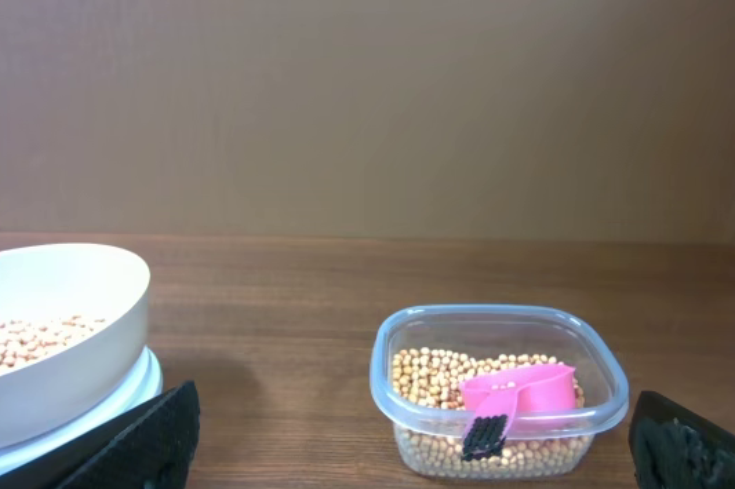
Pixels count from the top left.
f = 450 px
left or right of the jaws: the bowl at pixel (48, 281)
Left.
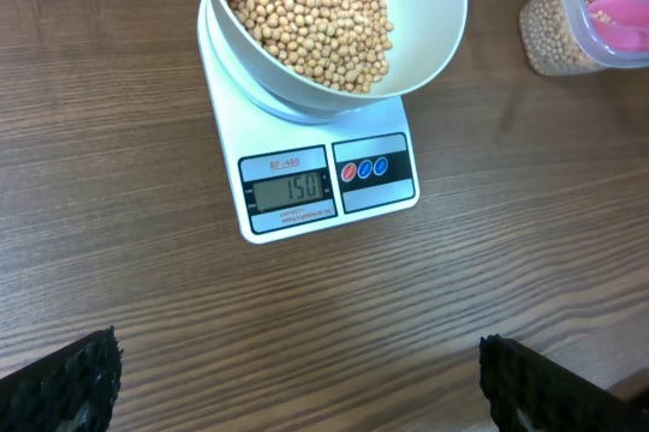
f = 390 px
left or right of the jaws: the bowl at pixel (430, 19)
Right.
